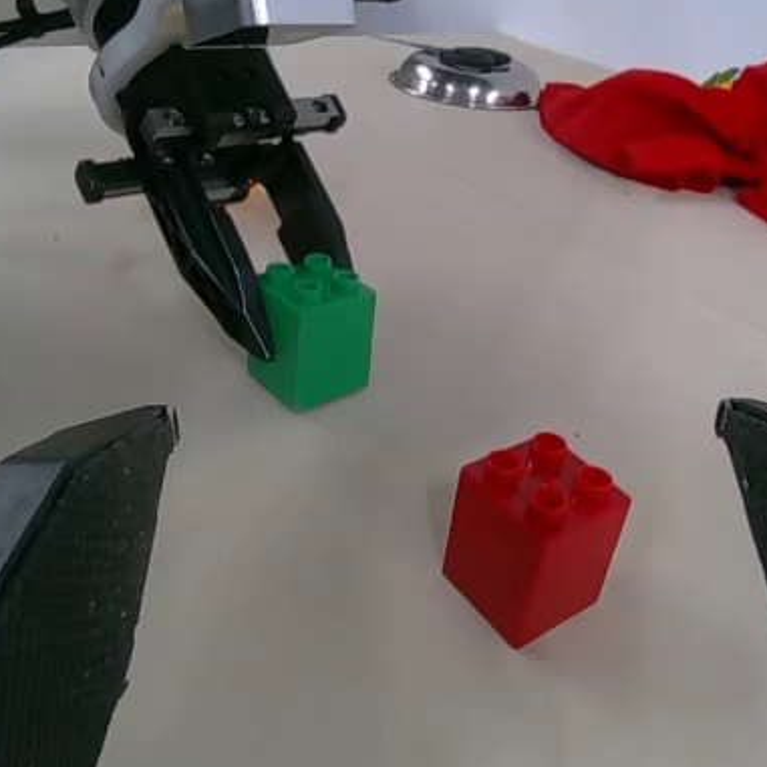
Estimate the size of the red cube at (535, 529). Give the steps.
True size ≈ 4.8 cm
Opposite edges: (466, 595), (599, 469)
Apparent size = √((599 - 466)² + (595 - 469)²) = 183 px
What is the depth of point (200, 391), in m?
0.274
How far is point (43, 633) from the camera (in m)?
0.065
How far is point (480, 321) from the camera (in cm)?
33.9
